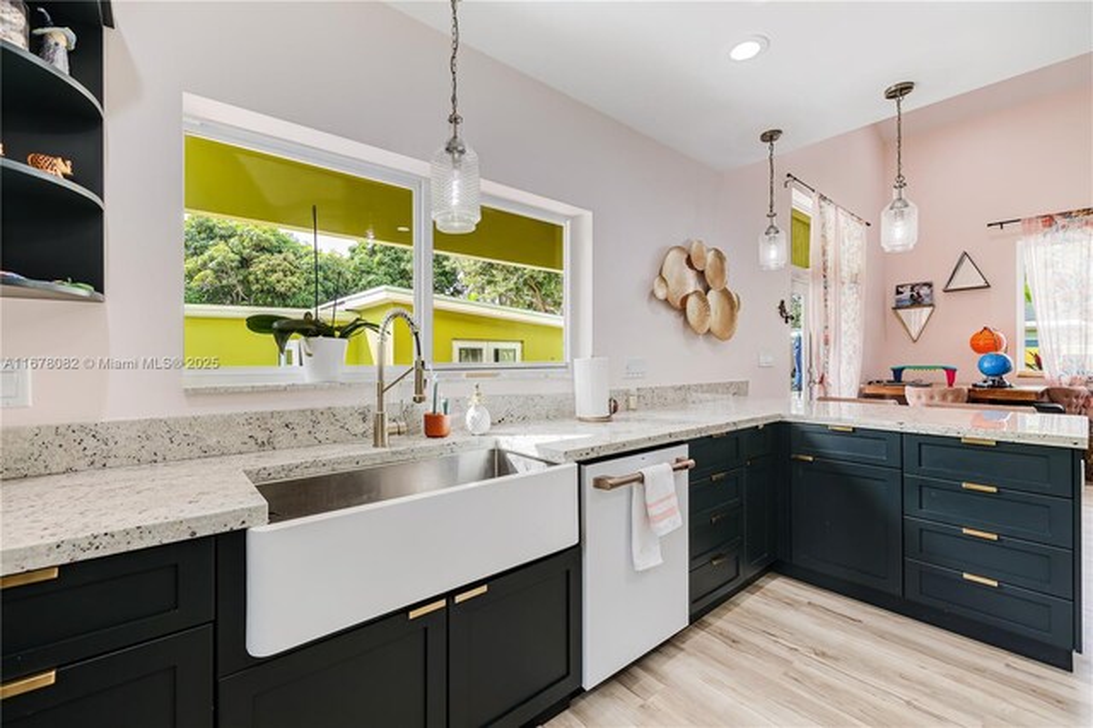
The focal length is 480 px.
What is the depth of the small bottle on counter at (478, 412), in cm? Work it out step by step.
Opposite edges: (478, 385), (478, 434)
Physical size ≈ 18.9 cm
Apparent size = 434 - 385 = 49 px
Depth = focal length × physical size / apparent size = 480 × 18.9 / 49 = 185.1 cm
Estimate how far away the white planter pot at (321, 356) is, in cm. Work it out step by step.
Opposite edges: (300, 345), (348, 345)
Physical size ≈ 16.6 cm
Apparent size = 348 - 300 = 48 px
Depth = focal length × physical size / apparent size = 480 × 16.6 / 48 = 166.0 cm
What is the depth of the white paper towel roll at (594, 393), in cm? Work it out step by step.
Opposite edges: (590, 357), (593, 421)
Physical size ≈ 29.5 cm
Apparent size = √((593 - 590)² + (421 - 357)²) = 64 px
Depth = focal length × physical size / apparent size = 480 × 29.5 / 64 = 221.2 cm
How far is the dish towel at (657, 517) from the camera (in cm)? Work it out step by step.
Opposite edges: (656, 464), (656, 567)
Physical size ≈ 36.7 cm
Apparent size = 567 - 464 = 103 px
Depth = focal length × physical size / apparent size = 480 × 36.7 / 103 = 171.0 cm
